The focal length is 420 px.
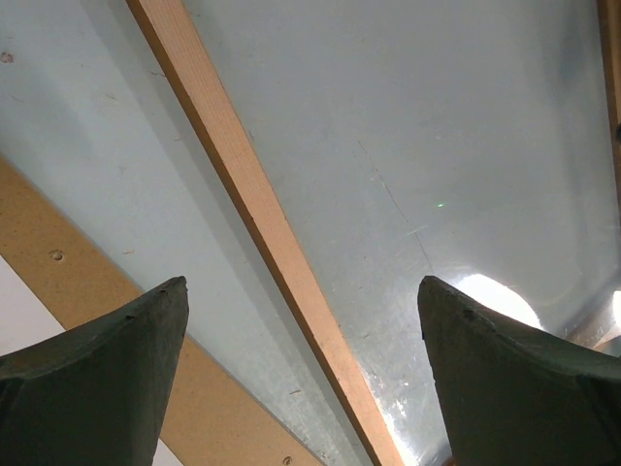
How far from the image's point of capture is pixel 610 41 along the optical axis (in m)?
0.33

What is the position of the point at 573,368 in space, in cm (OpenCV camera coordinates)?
(4.3, 2.2, 6.8)

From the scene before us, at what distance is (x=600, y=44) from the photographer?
12.83 inches

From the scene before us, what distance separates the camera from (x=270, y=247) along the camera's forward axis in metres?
0.21

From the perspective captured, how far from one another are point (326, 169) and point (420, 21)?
104 mm

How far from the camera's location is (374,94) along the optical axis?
0.24 m

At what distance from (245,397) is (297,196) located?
0.372ft

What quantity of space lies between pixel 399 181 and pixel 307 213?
0.07 meters

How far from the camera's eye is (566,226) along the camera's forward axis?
0.35 metres

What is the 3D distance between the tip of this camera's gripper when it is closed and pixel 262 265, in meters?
0.08

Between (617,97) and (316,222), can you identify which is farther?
(617,97)

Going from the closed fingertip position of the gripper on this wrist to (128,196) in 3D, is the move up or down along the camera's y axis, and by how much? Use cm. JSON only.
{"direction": "up", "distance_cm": 3.5}

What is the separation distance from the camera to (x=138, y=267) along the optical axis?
0.19 m

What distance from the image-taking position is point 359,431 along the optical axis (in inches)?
10.72

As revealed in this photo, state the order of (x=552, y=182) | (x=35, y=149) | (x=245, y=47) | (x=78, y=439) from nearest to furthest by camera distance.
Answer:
(x=78, y=439)
(x=35, y=149)
(x=245, y=47)
(x=552, y=182)

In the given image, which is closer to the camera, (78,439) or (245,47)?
(78,439)

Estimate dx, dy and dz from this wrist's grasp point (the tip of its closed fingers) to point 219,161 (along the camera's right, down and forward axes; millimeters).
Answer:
(-39, -52, 43)

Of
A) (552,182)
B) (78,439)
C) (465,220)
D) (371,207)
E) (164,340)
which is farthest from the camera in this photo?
(552,182)

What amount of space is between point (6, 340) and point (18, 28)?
124mm

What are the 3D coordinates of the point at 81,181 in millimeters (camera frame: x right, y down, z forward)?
(-97, -22, 174)

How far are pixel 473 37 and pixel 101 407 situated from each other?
0.921 ft

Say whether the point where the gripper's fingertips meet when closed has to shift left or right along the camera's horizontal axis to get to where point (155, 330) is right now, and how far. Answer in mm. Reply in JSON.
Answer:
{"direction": "left", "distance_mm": 40}

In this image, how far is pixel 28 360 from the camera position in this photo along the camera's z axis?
2.97 inches

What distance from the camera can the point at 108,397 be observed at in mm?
89

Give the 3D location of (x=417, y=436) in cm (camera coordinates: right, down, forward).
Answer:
(8.0, 15.1, 30.9)

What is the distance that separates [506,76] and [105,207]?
264 millimetres

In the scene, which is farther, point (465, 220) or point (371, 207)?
point (465, 220)
